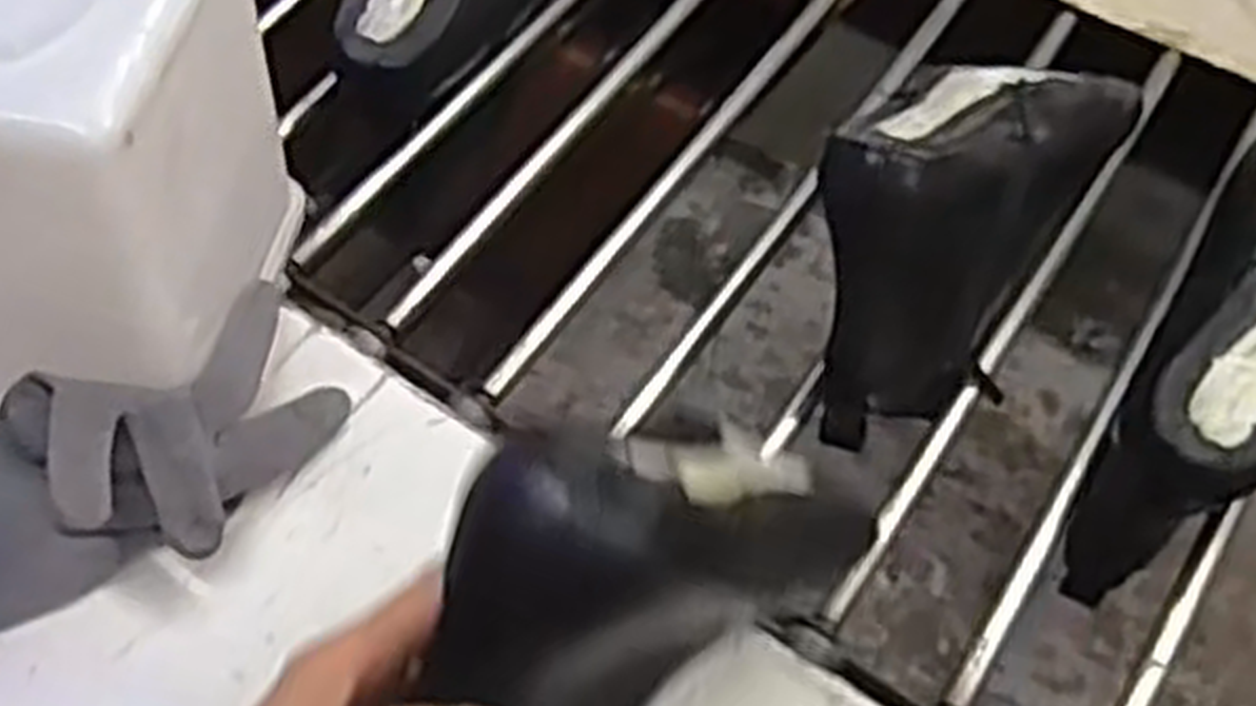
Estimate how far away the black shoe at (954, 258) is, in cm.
66.3
